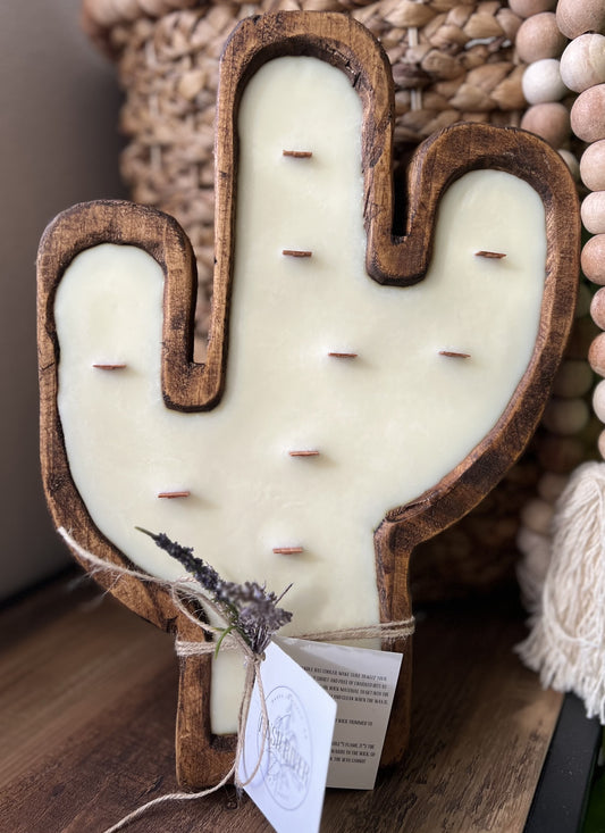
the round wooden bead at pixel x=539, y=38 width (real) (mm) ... 25
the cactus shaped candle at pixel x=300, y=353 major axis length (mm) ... 348
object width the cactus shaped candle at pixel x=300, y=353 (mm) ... 242
